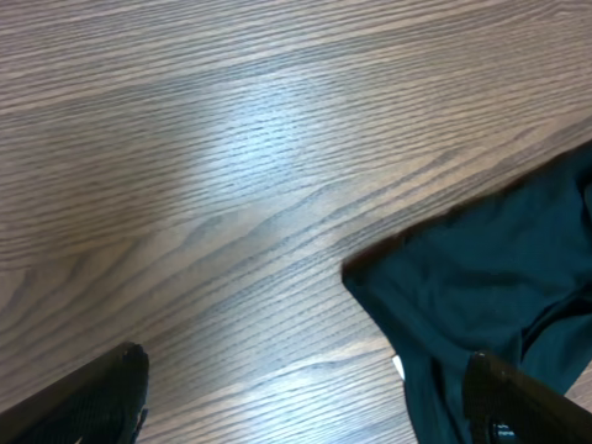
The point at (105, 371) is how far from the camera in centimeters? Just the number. 7.8
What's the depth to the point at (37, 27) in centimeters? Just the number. 23.4
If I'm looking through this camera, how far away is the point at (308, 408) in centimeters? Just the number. 30.0
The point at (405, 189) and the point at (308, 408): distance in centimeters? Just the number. 18.0
